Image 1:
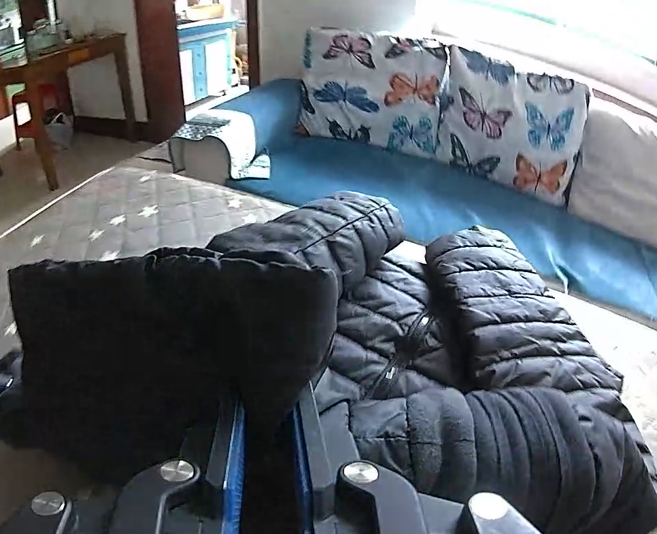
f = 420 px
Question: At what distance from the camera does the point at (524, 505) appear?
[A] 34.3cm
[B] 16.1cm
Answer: [B] 16.1cm

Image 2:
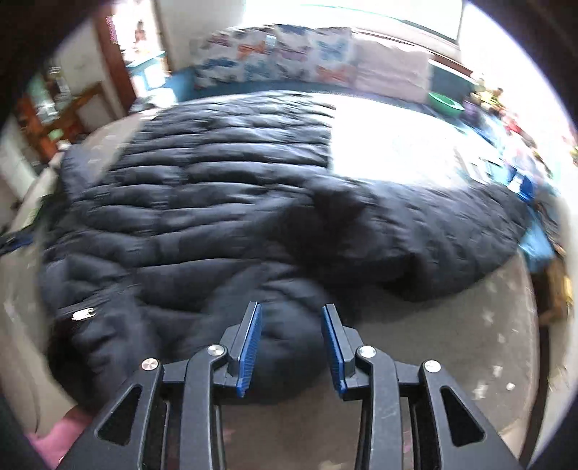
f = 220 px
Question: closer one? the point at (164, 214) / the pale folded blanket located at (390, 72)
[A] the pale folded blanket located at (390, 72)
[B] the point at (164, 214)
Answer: [B] the point at (164, 214)

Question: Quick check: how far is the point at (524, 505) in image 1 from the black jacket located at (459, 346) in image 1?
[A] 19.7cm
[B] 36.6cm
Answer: [A] 19.7cm

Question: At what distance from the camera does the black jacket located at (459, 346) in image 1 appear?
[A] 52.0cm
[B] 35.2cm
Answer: [B] 35.2cm

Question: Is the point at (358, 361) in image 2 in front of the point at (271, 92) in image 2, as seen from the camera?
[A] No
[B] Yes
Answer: [B] Yes

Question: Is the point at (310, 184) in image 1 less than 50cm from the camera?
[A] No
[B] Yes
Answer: [A] No

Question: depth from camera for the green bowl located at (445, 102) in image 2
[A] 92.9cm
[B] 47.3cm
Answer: [A] 92.9cm

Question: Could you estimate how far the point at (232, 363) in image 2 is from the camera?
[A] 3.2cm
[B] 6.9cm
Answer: [B] 6.9cm

